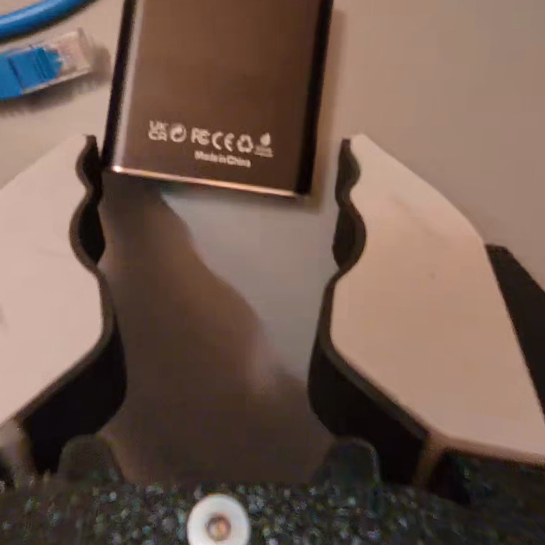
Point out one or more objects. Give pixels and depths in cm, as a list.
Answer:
- small dark metal switch (220, 68): 11.7 cm

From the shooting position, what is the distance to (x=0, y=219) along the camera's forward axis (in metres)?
0.09

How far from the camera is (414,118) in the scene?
0.14 m

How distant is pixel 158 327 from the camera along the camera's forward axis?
0.490 feet

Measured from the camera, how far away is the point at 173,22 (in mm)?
113

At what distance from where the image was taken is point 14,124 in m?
0.14

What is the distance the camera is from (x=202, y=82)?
0.12 meters

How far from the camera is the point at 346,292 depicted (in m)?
0.08
